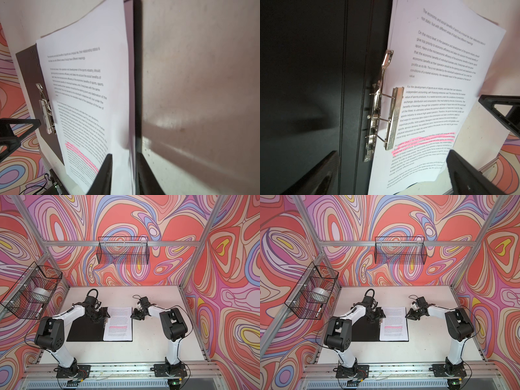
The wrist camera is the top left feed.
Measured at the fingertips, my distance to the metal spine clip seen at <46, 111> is 22.8 centimetres.
